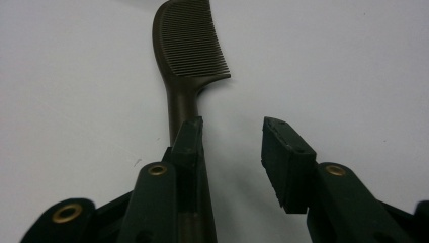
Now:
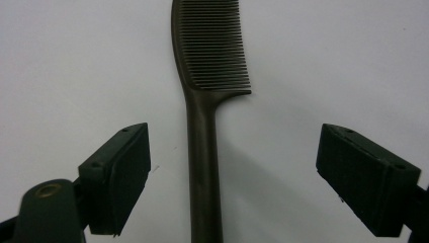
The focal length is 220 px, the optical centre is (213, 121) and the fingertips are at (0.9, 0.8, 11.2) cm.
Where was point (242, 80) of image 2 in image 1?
[220, 66]
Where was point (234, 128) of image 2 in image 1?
[217, 111]
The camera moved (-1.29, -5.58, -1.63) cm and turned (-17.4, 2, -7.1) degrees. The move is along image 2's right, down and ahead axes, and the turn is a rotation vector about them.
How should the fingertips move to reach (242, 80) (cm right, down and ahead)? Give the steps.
In image 1: (220, 66)
Lens distortion: small
With the camera's turn undone = (220, 66) rotated by (17.4, -2, 7.1) degrees = (225, -12)
Disparity in y = -12 - 80 = -92 px
Pixels from centre = -12 - 121 = -133 px
Depth = (focal length · move down - pixels from centre · move ahead) / disparity = (220 · (-5.58) - (-133) · (-1.63)) / (-92) = (-1227.6 - 216.79) / (-92) = -1444.39 / (-92) = 15.7 cm
Right of the camera = (x - centre x) · depth / focal length = (242 - 213) · 15.7 / 220 = 2.1 cm
Down from the camera = (y - centre y) · depth / focal length = (80 - 121) · 15.7 / 220 = -2.9 cm
From the fingertips = (right, down, depth) - fingertips = (2.1, -2.9, 15.7) - (0.9, 0.8, 11.2) = (1.2, -3.7, 4.5) cm
If I closed now, would that point be between the fingertips? no
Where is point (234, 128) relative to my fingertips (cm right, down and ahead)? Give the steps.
In image 1: (217, 111)
Lens distortion: small
With the camera's turn undone = (217, 111) rotated by (17.4, -2, 7.1) degrees = (215, 41)
Disparity in y = 41 - 128 = -87 px
Pixels from centre = 41 - 121 = -80 px
Depth = (focal length · move down - pixels from centre · move ahead) / disparity = (220 · (-5.58) - (-80) · (-1.63)) / (-87) = (-1227.6 - 130.4) / (-87) = -1358 / (-87) = 15.6 cm
Right of the camera = (x - centre x) · depth / focal length = (234 - 213) · 15.6 / 220 = 1.5 cm
Down from the camera = (y - centre y) · depth / focal length = (128 - 121) · 15.6 / 220 = 0.5 cm
From the fingertips = (right, down, depth) - fingertips = (1.5, 0.5, 15.6) - (0.9, 0.8, 11.2) = (0.6, -0.3, 4.4) cm
If I closed now, would that point be between the fingertips? no
